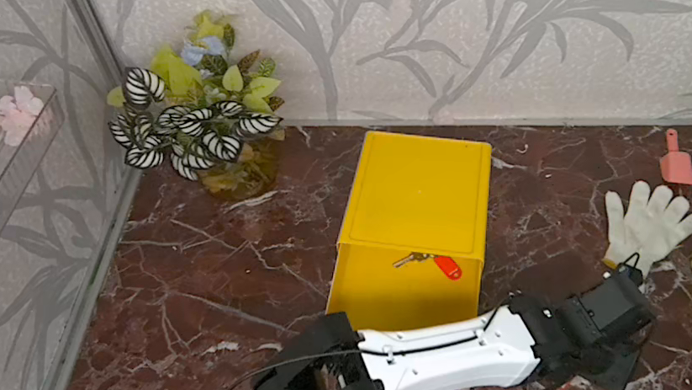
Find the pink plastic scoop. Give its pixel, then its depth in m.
(678, 169), 1.132 m
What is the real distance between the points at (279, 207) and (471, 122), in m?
0.415
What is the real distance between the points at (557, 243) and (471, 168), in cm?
28.1
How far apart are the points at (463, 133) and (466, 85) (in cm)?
9.4
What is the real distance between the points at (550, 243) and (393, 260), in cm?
33.9
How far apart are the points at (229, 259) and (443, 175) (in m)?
0.415
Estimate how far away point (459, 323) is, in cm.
57.5
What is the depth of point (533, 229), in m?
1.077
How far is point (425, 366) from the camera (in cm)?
52.4
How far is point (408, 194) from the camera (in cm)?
84.4
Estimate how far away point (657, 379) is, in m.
0.907
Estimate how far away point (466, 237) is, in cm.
79.4
